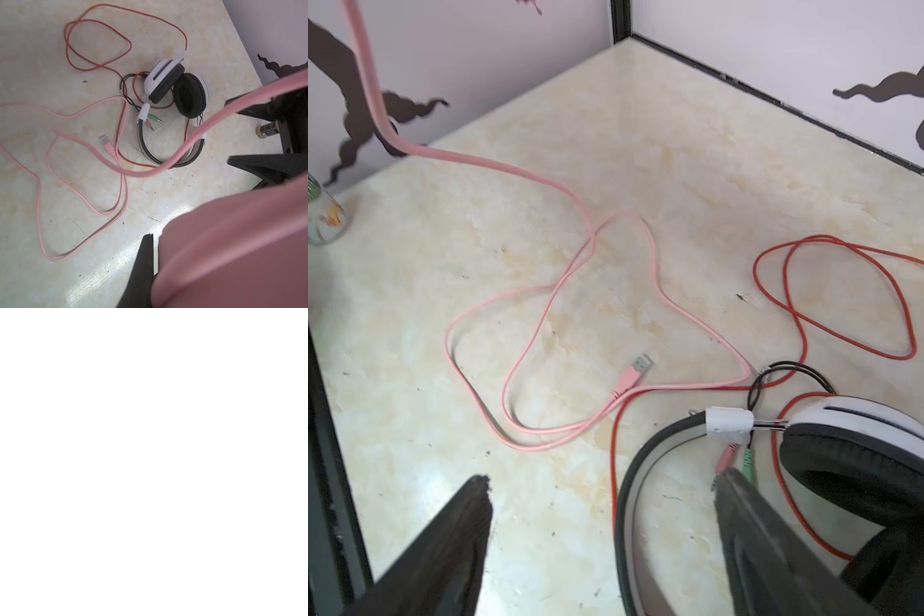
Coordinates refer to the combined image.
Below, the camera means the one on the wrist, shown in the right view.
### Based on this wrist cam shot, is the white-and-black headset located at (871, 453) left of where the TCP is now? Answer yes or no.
No

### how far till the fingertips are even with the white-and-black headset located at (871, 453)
3.1 in

